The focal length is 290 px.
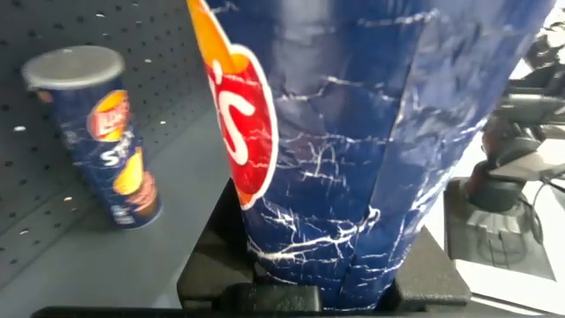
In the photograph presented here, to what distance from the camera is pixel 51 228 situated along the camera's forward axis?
0.322m

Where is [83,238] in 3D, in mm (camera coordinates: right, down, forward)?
(-233, 90, 339)

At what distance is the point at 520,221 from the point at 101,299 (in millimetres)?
608

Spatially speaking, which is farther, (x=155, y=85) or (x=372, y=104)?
(x=155, y=85)

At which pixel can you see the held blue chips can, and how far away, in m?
(354, 132), 0.042 m

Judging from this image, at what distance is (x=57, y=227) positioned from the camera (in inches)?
12.96

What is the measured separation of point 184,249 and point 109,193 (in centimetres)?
10.6

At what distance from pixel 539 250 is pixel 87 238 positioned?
63.1 cm

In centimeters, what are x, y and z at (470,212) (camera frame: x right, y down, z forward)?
(32.2, 8.5, 48.8)

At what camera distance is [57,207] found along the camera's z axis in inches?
12.74

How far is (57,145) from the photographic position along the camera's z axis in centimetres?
30.7

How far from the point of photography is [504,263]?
16.49 inches

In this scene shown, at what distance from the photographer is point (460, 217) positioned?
482mm

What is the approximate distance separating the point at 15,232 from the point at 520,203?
70.4 cm

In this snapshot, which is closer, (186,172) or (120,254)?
(120,254)

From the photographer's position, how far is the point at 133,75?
0.395 m

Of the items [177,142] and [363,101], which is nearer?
[363,101]

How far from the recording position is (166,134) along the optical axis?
1.623 ft
